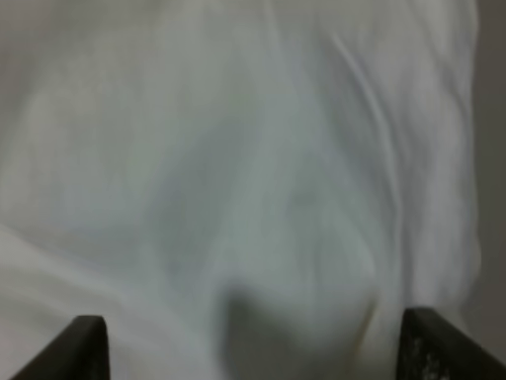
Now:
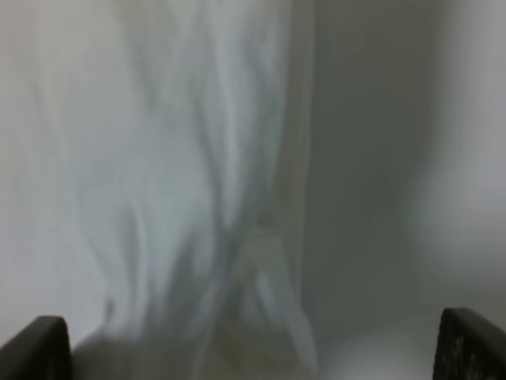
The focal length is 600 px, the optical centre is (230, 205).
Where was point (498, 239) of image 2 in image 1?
out of view
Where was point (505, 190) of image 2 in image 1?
out of view
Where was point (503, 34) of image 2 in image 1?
out of view
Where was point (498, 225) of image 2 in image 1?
out of view
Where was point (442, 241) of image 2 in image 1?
out of view
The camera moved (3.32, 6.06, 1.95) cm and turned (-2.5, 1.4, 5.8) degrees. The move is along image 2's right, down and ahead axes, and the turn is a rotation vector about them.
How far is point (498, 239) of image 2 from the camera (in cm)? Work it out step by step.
In image 1: out of view, so can't triangulate
Depth ≈ 17.6 cm
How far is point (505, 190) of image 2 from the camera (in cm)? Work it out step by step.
In image 1: out of view, so can't triangulate
Depth ≈ 17.3 cm
